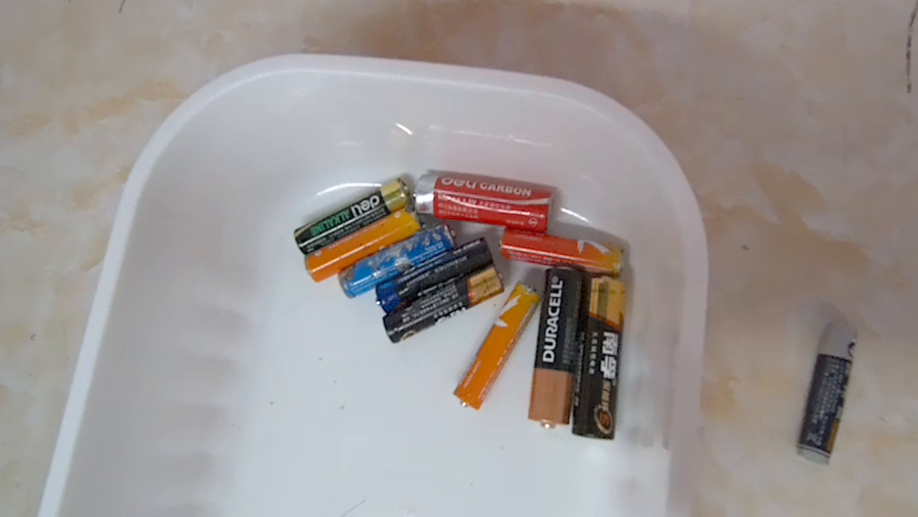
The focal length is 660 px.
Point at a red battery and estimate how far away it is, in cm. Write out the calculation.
Position in the image: (449, 193)
Edges: (415, 191), (552, 210)
Size in pixels = sqrt((552 - 415)^2 + (210 - 191)^2) = 138 px
Physical size: about 5.0 cm
Depth = focal length * physical size / size in pixels = 660 * 5.0 / 138 = 23.9 cm
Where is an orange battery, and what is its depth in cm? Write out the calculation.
Position in the image: (520, 304)
Edges: (464, 403), (530, 288)
Size in pixels = sqrt((530 - 464)^2 + (403 - 288)^2) = 133 px
Physical size: about 4.4 cm
Depth = focal length * physical size / size in pixels = 660 * 4.4 / 133 = 21.8 cm
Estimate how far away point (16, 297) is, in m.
0.26
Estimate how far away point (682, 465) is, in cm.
16.1
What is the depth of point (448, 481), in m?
0.23
